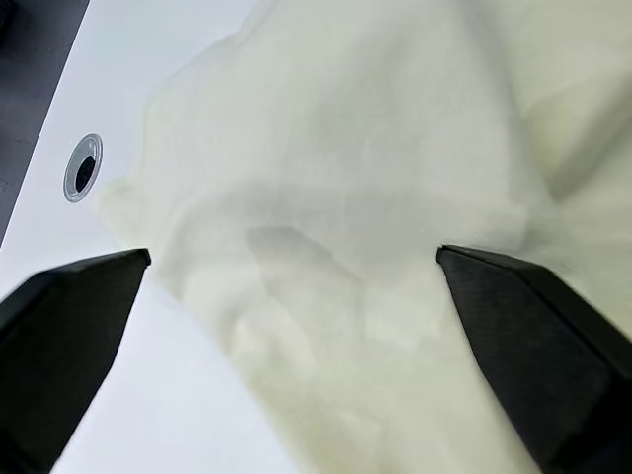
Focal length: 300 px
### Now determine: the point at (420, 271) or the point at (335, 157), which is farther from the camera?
The point at (335, 157).

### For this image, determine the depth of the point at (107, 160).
0.263 m.

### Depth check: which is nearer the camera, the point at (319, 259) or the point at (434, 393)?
The point at (434, 393).

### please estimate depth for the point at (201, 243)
0.156 m.

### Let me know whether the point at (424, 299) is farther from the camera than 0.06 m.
Yes.

